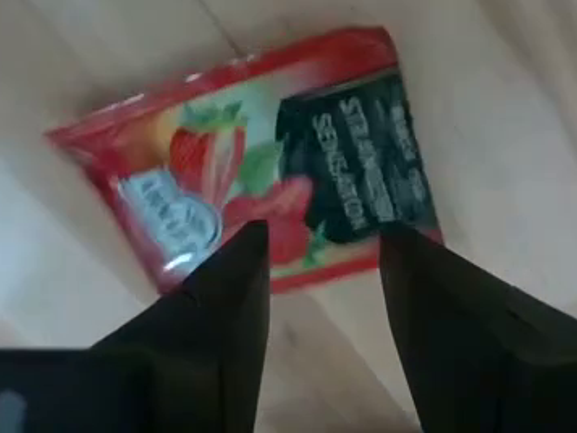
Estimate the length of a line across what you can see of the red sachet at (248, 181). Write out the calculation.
Actual size: about 7.1 cm
Opposite edges: (118, 222), (413, 130)
Size in pixels = sqrt((413 - 118)^2 + (222 - 130)^2) = 309 px
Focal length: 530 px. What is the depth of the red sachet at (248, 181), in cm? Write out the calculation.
Depth = focal length * actual size / size in pixels = 530 * 7.1 / 309 = 12.2 cm
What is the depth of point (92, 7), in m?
0.11
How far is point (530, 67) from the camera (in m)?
0.11
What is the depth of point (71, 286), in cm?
14.6
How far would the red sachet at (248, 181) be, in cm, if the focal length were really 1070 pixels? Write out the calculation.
Depth = focal length * actual size / size in pixels = 1070 * 7.1 / 309 = 24.6 cm
